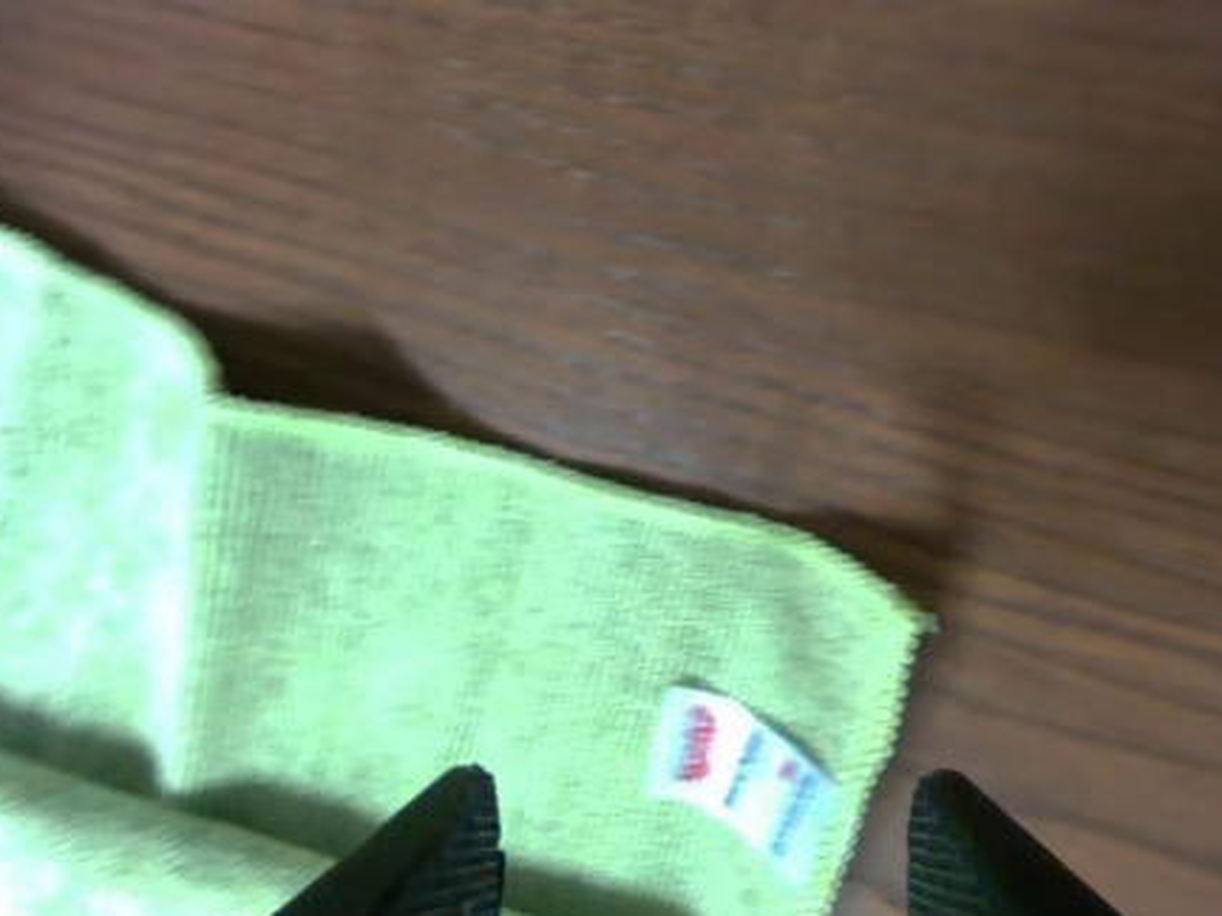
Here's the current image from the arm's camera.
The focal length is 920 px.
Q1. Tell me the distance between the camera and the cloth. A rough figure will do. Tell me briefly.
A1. The cloth sits about 19 cm away.

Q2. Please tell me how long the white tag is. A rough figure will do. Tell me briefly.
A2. It's about 4 cm long.

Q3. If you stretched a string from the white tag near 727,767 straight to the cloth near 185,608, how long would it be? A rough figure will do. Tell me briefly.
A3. 12 cm or so.

